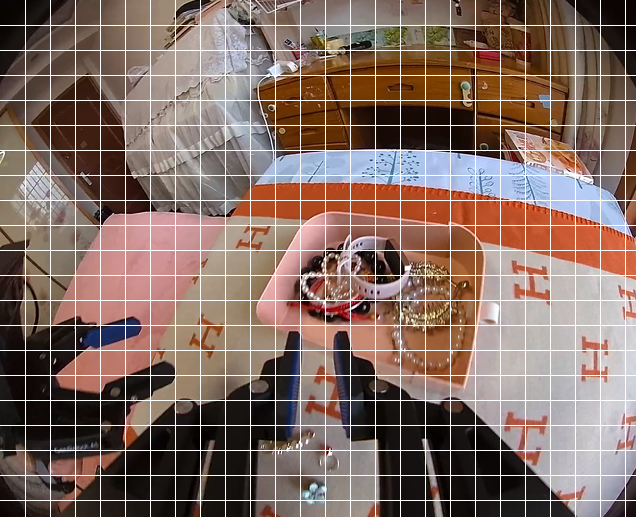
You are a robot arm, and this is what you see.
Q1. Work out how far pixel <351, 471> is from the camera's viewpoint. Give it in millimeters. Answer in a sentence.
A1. It's 141 mm away.

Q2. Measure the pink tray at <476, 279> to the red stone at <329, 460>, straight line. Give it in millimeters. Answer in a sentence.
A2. My estimate is 191 mm.

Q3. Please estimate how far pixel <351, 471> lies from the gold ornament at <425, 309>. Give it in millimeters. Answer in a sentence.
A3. They're about 151 mm apart.

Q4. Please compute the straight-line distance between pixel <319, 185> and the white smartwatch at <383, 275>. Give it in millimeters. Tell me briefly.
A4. About 191 mm.

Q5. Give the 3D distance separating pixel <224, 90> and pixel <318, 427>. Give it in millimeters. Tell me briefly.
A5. About 1236 mm.

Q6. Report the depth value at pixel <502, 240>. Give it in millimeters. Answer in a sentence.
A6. That's 212 mm.

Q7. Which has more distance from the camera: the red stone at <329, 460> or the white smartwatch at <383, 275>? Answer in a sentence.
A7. The white smartwatch is more distant.

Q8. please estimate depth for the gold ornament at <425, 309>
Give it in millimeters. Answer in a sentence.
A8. I'd say 196 mm.

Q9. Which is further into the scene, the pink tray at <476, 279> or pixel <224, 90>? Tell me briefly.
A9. Farther: pixel <224, 90>

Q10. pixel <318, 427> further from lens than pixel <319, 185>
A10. No.

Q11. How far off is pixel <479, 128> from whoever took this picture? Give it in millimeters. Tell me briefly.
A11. Looks like 619 mm.

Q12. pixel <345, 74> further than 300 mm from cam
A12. Yes.

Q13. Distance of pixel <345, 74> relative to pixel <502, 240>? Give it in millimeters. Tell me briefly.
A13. Approximately 781 mm.

